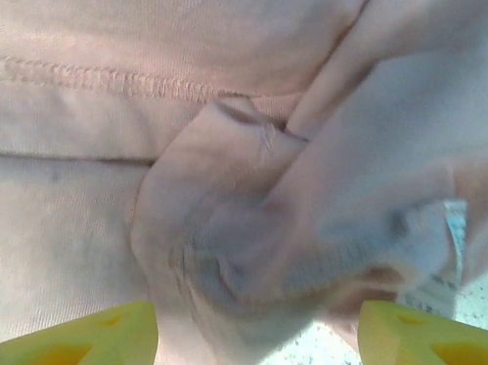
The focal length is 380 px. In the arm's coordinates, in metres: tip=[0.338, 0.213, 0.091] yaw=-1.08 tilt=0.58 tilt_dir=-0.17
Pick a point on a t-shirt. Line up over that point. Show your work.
T-shirt: at (260, 232)
Where the gripper would land: (249, 312)
Offset right in the image: about 0.007 m
Offset up in the image: about 0.019 m
Image right, in the arm's axes = (cos(yaw), sin(yaw)) = (cos(-1.08), sin(-1.08)) = (0.471, -0.882)
Image up, in the arm's axes = (-sin(yaw), cos(yaw)) = (0.882, 0.471)
Move = offset right * image right + offset up * image up = 0.007 * (0.471, -0.882) + 0.019 * (0.882, 0.471) = (0.020, 0.003) m
Target = tip + move = (0.338, 0.213) + (0.020, 0.003) = (0.358, 0.216) m
Length of the move = sqrt(0.020^2 + 0.003^2) = 0.02022 m
Lined up to begin with (within 0.02 m)? 0.02022 >= 0.02, so no
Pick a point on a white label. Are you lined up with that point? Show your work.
White label: at (456, 222)
Where the gripper would land: (249, 312)
Offset right in the image: about 0.058 m
Offset up in the image: about 0.021 m
Image right, in the arm's axes = (cos(yaw), sin(yaw)) = (cos(-1.08), sin(-1.08)) = (0.471, -0.882)
Image up, in the arm's axes = (-sin(yaw), cos(yaw)) = (0.882, 0.471)
Move = offset right * image right + offset up * image up = 0.058 * (0.471, -0.882) + 0.021 * (0.882, 0.471) = (0.046, -0.041) m
Target = tip + move = (0.338, 0.213) + (0.046, -0.041) = (0.384, 0.172) m
Length of the move = sqrt(0.046^2 + (-0.041)^2) = 0.062 m
Lined up (within 0.02 m)? 0.062 >= 0.02, so no
